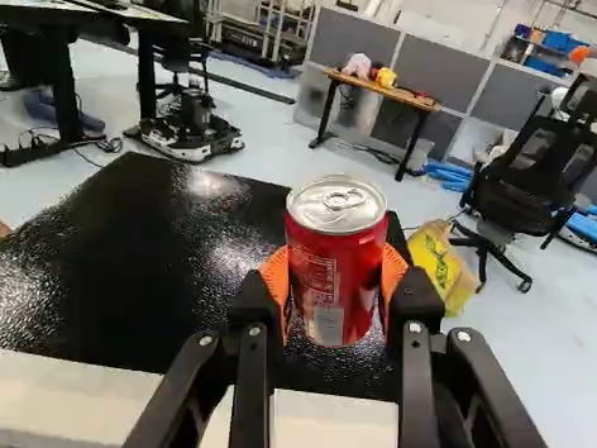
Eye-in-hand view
[request] need distance the spot at x=248, y=119 to the spot at x=544, y=280
(a) 0.82 meters
(b) 2.86 meters
(c) 1.53 meters
[reply] b
[request] Compute the depth of the spot at x=248, y=119 in camera coordinates.
(a) 3.07 meters
(b) 0.77 meters
(c) 0.38 meters
(d) 1.54 meters
[reply] a
[request] Can you tell how far the spot at x=91, y=256 is from the camera?
(a) 0.67 meters
(b) 0.34 meters
[reply] b
[request] Is the spot at x=488, y=158 at a shallower depth than the spot at x=501, y=352?
(a) Yes
(b) No
[reply] b
[request] Would you say the spot at x=544, y=280 sits under 1 meter away from the camera?
(a) No
(b) Yes
[reply] a
[request] Tell me the distance from the camera to the spot at x=27, y=14.
(a) 0.76 meters
(b) 0.44 meters
(c) 0.26 meters
(d) 1.29 meters
[reply] d
[request] Work out how far the spot at x=34, y=155 is from the camera's viewpoint.
(a) 0.96 meters
(b) 1.81 meters
(c) 0.51 meters
(d) 0.27 meters
[reply] b
[request] What's the as-the-crow-flies distance from the spot at x=91, y=256 to the spot at x=34, y=155?
(a) 0.42 meters
(b) 4.24 meters
(c) 1.96 meters
(d) 0.91 meters
[reply] c
